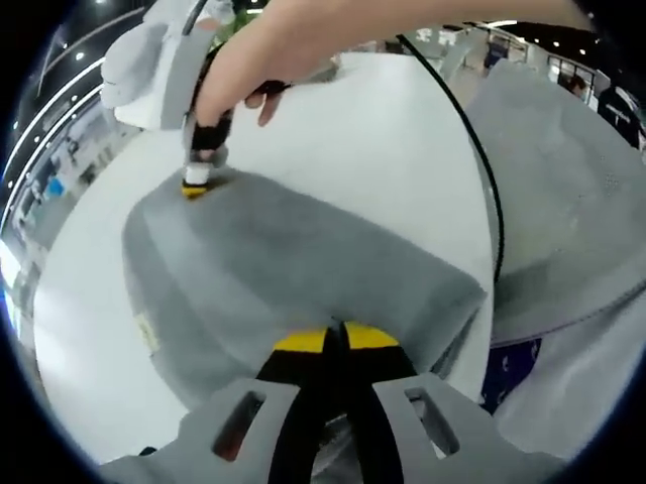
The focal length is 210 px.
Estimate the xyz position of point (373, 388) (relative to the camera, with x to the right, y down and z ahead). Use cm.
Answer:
(1.4, 5.1, 5.7)

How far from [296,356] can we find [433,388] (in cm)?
5.8

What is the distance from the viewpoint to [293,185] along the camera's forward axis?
0.716 ft

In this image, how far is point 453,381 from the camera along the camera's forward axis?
0.10 meters

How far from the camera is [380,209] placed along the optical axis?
196 mm

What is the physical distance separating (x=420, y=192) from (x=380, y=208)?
0.06 meters

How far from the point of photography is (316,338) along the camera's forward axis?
0.319 ft

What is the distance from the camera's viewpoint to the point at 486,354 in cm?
10.6

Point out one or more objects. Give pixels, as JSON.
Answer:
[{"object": "black cable", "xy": [489, 172]}, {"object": "grey towel", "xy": [293, 262]}, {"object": "white table", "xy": [384, 141]}]

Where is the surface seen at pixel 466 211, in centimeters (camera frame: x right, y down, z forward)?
(14.4, -2.6, 19.5)

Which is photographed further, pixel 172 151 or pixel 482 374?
pixel 172 151

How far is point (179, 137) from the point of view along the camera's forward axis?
368 mm

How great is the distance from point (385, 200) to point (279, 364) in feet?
0.57

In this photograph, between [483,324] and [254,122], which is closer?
[483,324]

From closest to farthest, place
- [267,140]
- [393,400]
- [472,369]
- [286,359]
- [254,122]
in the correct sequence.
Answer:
[393,400] < [286,359] < [472,369] < [267,140] < [254,122]

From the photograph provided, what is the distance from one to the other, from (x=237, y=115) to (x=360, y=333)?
492 mm

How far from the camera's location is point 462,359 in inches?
4.22

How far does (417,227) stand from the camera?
18.2 centimetres
